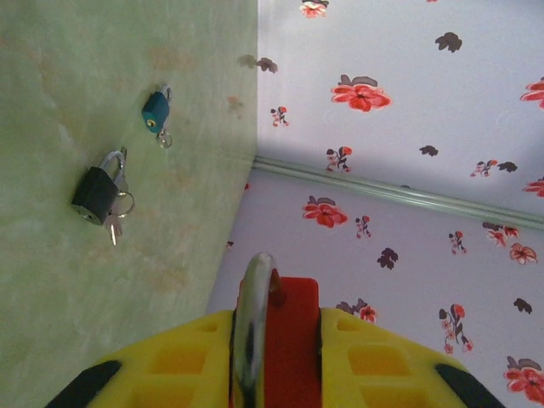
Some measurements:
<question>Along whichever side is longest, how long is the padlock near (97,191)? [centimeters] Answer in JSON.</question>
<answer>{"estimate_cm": 5.3}</answer>
